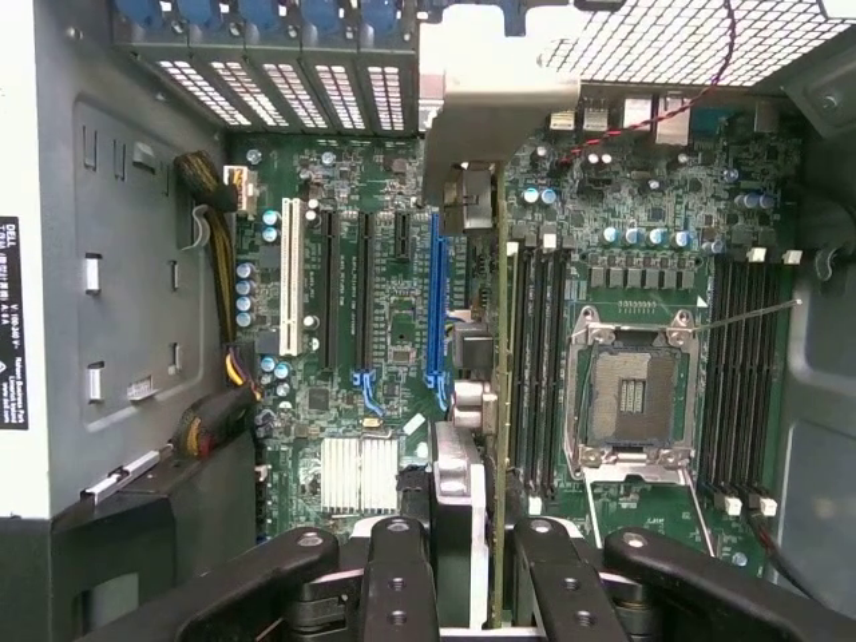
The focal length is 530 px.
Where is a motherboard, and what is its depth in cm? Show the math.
Position in the image: (646, 244)
Opposite edges: (240, 331), (784, 343)
Size in pixels = √((784 - 240)² + (343 - 331)²) = 544 px
True size ≈ 31.8 cm
Distance = focal length · true size / size in pixels = 530 · 31.8 / 544 = 31.0 cm
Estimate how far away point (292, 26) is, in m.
0.184
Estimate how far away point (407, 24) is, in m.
0.185
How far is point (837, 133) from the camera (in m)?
0.247
